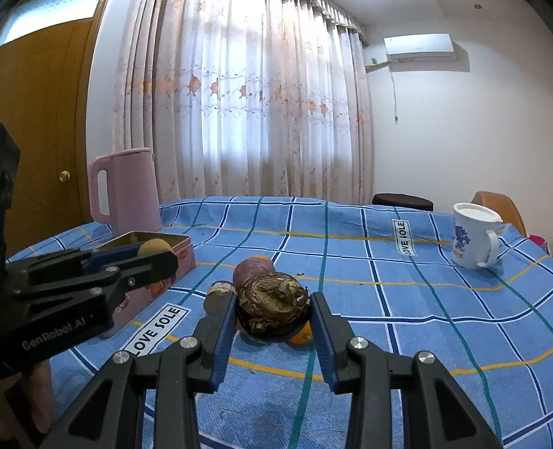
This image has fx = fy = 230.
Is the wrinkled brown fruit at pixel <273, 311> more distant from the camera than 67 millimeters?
Yes
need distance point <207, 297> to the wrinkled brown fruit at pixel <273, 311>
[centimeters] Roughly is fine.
14 centimeters
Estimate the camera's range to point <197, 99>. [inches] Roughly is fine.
43 inches
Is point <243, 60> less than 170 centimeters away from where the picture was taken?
Yes
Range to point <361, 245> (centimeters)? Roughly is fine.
40 centimeters
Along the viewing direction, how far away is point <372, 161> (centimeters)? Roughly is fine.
237 centimeters
